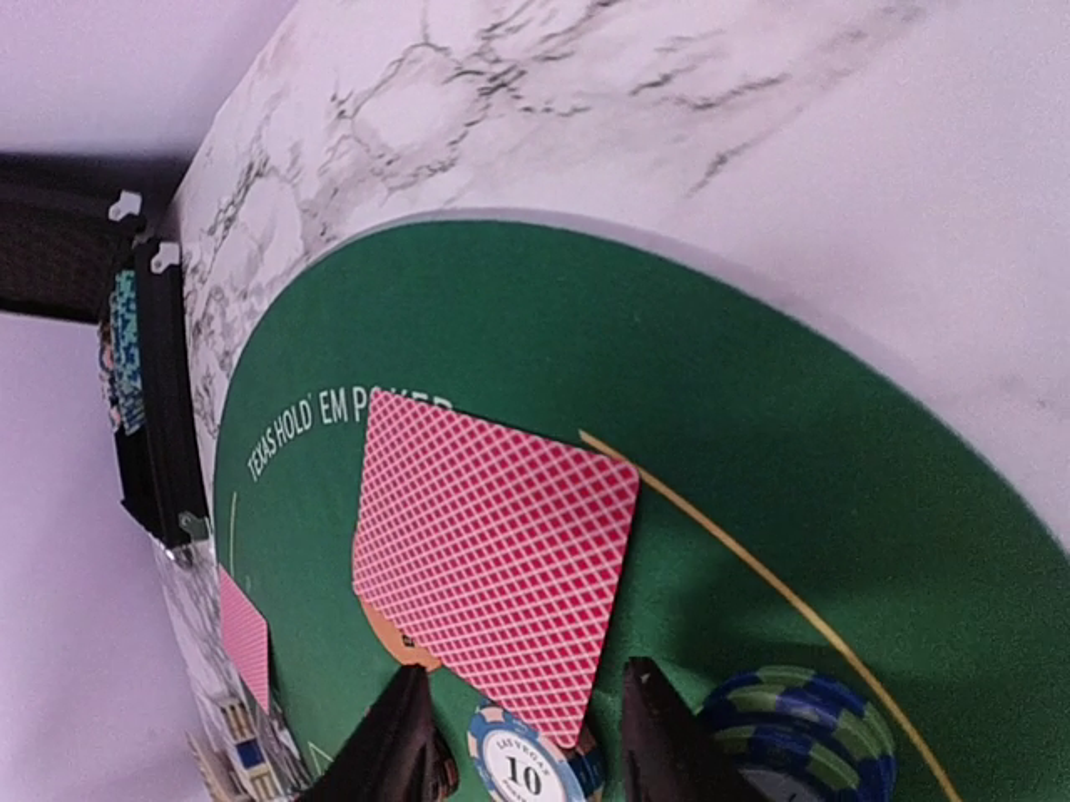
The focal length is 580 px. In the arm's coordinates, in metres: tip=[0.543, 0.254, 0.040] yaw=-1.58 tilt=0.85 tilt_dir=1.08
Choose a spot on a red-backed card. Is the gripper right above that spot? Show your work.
Red-backed card: pixel (492, 538)
Where the gripper would land: (588, 652)
Offset right in the image ≈ -0.027 m
Offset up in the image ≈ 0.018 m
Image right, in the arm's axes = (cos(yaw), sin(yaw)) = (cos(-1.58), sin(-1.58)) = (-0.009, -1.000)
Image up, in the arm's axes = (-sin(yaw), cos(yaw)) = (1.000, -0.009)
Move = offset right * image right + offset up * image up = -0.027 * (-0.009, -1.000) + 0.018 * (1.000, -0.009) = (0.018, 0.027) m
New position = tip + move = (0.543, 0.254) + (0.018, 0.027) = (0.561, 0.281) m
Length of the move = sqrt(0.018^2 + 0.027^2) = 0.032 m
Lined up (within 0.02 m)? 0.032 >= 0.02, so no
